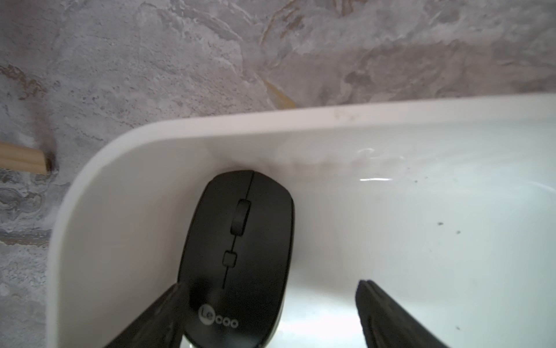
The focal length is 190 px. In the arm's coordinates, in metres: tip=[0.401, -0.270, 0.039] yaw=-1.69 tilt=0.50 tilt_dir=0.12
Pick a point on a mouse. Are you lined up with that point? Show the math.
Mouse: pixel (236, 256)
Spot straight below the gripper: (273, 288)
Error right in the image ≈ -0.017 m
Error up in the image ≈ 0.016 m
Image right, in the arm's axes = (cos(yaw), sin(yaw)) = (cos(-1.69), sin(-1.69)) = (-0.119, -0.993)
Image up, in the arm's axes = (-sin(yaw), cos(yaw)) = (0.993, -0.119)
Move = error right * image right + error up * image up = -0.017 * (-0.119, -0.993) + 0.016 * (0.993, -0.119) = (0.018, 0.015) m
Goal = tip + move = (0.401, -0.270) + (0.018, 0.015) = (0.419, -0.255) m
Distance to move = sqrt(0.018^2 + 0.015^2) = 0.023 m
Lined up (within 0.02 m)? 0.023 >= 0.02, so no
